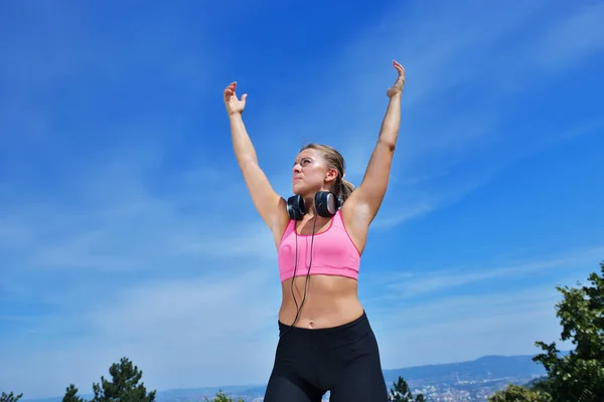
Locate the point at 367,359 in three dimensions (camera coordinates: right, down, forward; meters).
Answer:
(0.40, 0.97, 3.00)

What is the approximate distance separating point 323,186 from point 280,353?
1.26 meters

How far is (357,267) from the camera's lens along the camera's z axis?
3266mm

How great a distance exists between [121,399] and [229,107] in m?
51.6

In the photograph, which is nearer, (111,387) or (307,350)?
(307,350)

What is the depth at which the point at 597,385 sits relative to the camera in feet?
50.8

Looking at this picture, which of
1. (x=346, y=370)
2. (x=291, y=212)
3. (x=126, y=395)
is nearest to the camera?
(x=346, y=370)

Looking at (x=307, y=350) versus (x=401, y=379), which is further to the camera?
(x=401, y=379)

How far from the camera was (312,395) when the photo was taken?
309 cm

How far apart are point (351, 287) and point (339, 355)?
1.44ft

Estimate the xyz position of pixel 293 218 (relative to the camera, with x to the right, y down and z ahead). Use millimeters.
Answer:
(-61, 126, 3523)

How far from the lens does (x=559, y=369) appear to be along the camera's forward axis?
1692cm

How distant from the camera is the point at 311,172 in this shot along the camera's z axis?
3.65m

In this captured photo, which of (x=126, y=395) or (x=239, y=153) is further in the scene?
(x=126, y=395)

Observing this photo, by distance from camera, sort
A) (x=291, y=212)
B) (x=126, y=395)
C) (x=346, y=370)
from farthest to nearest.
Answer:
1. (x=126, y=395)
2. (x=291, y=212)
3. (x=346, y=370)

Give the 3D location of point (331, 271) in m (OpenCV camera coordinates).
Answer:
(0.19, 0.45, 3.13)

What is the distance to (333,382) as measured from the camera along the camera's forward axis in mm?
2979

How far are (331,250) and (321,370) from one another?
2.42 feet

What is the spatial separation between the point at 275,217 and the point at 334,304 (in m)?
0.91

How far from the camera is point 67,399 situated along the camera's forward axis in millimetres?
43625

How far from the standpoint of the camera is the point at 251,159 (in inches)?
158

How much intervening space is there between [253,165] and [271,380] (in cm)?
168

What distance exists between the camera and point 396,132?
3.50 meters
